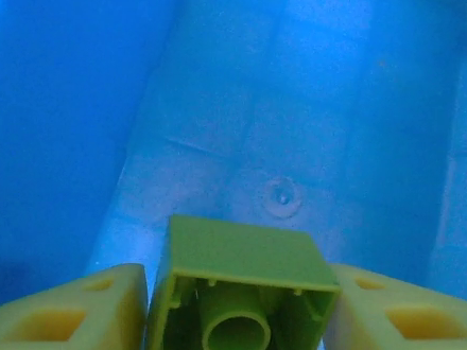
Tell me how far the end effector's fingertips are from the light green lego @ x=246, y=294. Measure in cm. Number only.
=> 0.7
